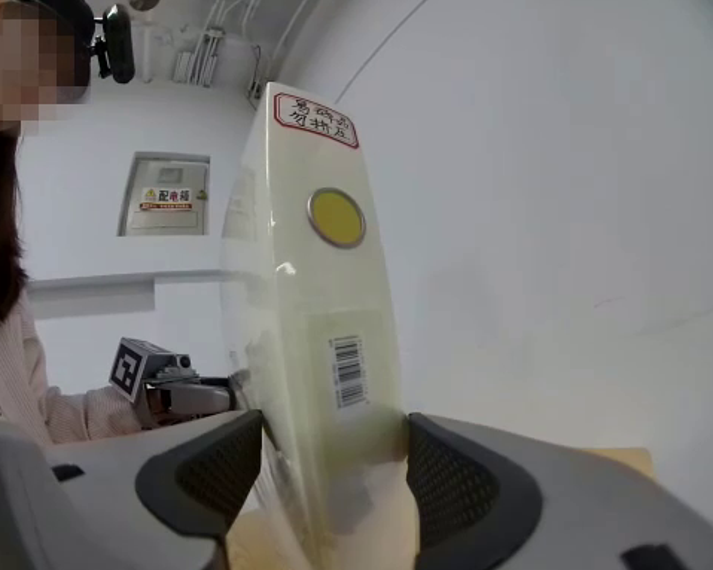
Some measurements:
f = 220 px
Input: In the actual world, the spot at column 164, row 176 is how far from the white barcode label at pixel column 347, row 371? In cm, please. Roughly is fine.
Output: I get 142 centimetres.
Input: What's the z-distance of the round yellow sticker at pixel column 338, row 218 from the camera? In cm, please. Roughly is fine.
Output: Looks like 9 centimetres.
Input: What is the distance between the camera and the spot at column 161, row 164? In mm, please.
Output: 878 millimetres or so.
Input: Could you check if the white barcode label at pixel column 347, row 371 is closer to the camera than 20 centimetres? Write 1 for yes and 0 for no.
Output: 1
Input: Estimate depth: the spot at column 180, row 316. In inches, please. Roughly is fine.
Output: The camera is 33 inches from the spot at column 180, row 316.
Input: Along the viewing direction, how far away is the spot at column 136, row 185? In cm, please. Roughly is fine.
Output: It's 79 centimetres away.
